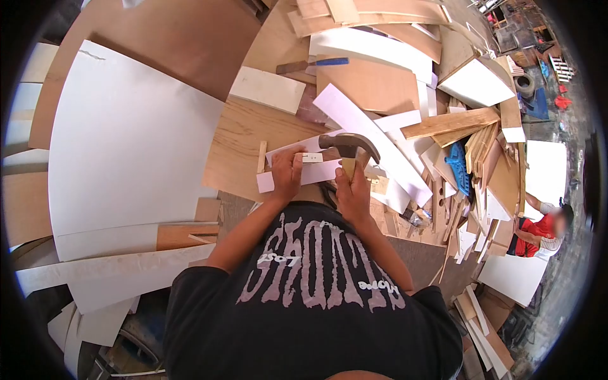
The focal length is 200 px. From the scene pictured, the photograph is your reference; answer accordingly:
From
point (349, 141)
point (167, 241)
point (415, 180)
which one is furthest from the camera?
point (167, 241)

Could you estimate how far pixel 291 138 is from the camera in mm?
642

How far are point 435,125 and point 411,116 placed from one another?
0.107 m

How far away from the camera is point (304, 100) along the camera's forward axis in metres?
0.585

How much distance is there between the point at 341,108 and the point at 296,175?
26.1 centimetres

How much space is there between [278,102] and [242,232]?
16.57 inches

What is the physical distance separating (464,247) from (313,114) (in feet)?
3.349

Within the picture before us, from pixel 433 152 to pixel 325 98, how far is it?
0.472 metres

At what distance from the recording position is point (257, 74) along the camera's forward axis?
1.888 ft

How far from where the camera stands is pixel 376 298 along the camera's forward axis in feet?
0.742

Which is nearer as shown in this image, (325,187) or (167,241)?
(325,187)

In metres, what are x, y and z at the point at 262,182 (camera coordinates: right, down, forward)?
(-0.127, -0.002, 0.620)

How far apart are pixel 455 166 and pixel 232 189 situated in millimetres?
844

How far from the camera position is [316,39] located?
1.841 feet

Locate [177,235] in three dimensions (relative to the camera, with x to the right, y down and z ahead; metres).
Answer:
(-0.809, 0.341, 1.050)

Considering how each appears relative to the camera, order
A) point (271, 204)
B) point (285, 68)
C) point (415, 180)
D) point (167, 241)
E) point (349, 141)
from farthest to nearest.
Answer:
point (167, 241) → point (415, 180) → point (285, 68) → point (271, 204) → point (349, 141)

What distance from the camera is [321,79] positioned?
575mm

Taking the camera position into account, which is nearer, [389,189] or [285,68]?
[285,68]

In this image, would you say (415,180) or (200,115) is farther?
(200,115)

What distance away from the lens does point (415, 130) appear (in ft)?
1.940

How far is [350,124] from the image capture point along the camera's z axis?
575 millimetres

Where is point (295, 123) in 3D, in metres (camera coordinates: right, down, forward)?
(-0.020, -0.196, 0.625)

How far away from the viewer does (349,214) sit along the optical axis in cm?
39.3
